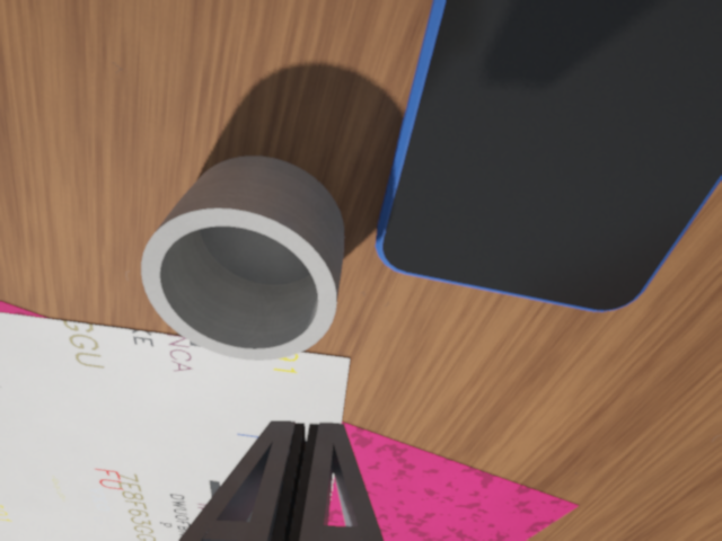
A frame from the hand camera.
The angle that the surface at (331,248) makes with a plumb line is 1°.
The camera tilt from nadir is 38°.
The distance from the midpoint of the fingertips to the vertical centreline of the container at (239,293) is 2.3cm.
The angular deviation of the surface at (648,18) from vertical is 90°.
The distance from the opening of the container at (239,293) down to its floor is 2.6cm.
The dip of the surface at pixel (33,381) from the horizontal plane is 0°.
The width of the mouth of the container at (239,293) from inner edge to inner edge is 3.9cm.
